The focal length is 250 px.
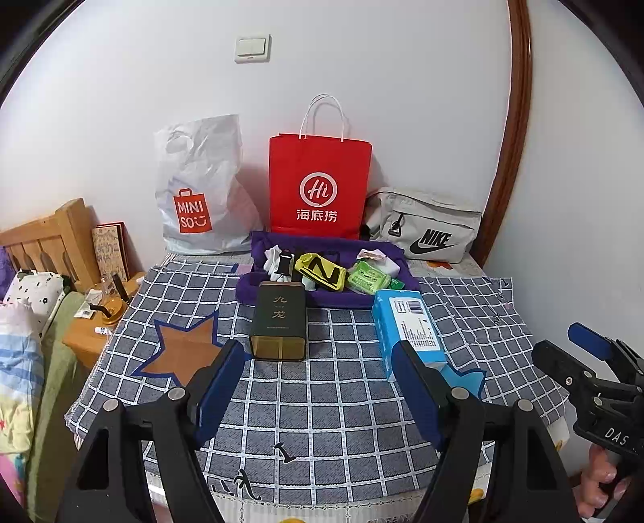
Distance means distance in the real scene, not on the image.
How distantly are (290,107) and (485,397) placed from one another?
75.4 centimetres

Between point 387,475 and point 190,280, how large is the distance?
19.89 inches

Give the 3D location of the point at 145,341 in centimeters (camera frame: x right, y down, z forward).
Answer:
(-29.9, 10.7, 34.4)

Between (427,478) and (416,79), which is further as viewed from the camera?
(416,79)

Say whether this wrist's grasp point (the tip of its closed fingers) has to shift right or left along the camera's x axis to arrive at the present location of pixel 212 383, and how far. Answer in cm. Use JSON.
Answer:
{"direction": "left", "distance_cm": 3.8}

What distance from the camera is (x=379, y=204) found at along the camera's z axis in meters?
0.612

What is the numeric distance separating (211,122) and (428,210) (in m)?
0.545

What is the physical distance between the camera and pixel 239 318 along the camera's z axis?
16.55 inches

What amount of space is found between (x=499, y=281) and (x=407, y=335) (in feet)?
1.567

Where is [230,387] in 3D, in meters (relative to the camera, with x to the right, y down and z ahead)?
(-0.036, 0.045, 0.091)

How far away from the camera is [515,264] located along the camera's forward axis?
611mm

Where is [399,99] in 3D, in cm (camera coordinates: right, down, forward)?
(21.8, -48.0, 50.6)

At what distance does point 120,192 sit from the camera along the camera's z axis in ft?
1.928

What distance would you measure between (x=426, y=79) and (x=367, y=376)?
0.736m

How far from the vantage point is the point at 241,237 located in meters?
0.554

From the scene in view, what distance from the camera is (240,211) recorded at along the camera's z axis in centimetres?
51.4

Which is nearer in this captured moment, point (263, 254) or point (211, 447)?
point (211, 447)

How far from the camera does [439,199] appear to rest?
597 mm

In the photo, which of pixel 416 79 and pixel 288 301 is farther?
pixel 416 79

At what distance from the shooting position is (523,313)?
56.9cm

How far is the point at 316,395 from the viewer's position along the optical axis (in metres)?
0.323

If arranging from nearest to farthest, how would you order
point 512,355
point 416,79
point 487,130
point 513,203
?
point 512,355 → point 416,79 → point 487,130 → point 513,203

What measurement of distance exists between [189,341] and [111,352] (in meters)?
0.157

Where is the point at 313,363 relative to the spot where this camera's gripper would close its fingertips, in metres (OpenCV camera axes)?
(-0.007, 0.095, 0.237)

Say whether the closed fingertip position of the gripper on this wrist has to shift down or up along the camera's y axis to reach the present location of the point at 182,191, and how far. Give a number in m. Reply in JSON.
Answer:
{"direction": "up", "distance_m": 0.218}

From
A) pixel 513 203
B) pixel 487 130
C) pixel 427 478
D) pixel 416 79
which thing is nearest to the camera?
pixel 427 478

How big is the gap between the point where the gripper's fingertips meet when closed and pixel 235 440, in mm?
235
